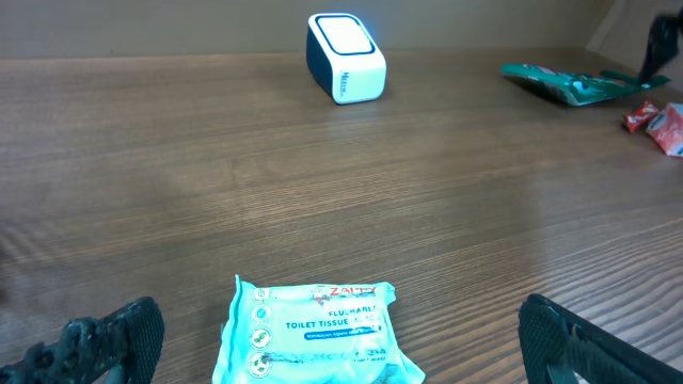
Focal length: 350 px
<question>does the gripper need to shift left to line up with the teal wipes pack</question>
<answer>yes</answer>
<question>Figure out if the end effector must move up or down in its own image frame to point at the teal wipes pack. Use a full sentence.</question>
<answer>Pointing the TCP at the teal wipes pack means moving it in the image down.</answer>
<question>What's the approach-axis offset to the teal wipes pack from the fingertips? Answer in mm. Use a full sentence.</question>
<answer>The fingertips would come level with the teal wipes pack after a forward move of 86 mm.</answer>
